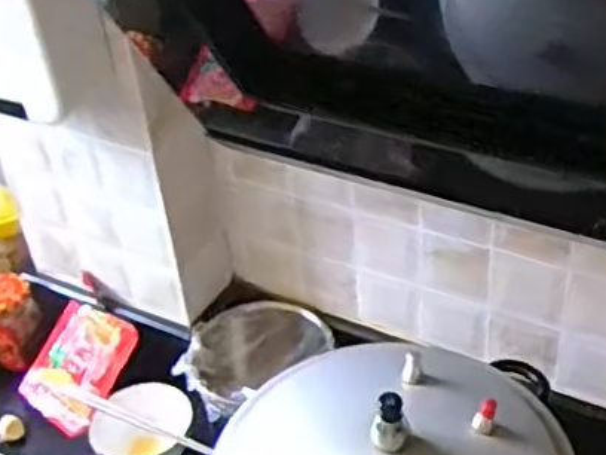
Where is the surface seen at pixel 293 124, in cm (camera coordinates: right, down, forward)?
(-1.1, -12.2, 106.1)

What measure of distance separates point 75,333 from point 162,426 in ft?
0.57

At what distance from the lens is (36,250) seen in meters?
1.07

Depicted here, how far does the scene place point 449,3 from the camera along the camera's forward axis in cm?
84.9

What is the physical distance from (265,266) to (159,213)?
0.17m

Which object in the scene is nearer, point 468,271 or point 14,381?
point 468,271

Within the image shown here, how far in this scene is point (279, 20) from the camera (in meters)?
1.21

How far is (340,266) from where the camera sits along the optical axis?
97.7 cm

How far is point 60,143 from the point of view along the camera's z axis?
909 millimetres

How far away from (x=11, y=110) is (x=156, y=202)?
16.8 centimetres

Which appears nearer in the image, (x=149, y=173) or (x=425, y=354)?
(x=425, y=354)

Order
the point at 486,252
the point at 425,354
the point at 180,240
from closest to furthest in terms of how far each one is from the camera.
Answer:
1. the point at 425,354
2. the point at 486,252
3. the point at 180,240

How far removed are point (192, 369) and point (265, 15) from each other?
0.50 metres

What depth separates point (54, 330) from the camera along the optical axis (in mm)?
1073

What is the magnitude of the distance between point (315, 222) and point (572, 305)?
0.930ft

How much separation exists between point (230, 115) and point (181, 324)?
292 millimetres

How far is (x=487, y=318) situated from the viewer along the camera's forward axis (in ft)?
2.93

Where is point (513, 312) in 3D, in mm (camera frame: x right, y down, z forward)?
(206, 84, 870)

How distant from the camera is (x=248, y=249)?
1056 millimetres

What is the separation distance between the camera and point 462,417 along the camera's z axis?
66.3 cm

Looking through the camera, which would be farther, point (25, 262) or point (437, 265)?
point (25, 262)

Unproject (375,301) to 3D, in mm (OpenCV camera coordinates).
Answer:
(78, 80, 967)

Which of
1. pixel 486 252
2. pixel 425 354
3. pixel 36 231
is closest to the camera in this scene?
pixel 425 354
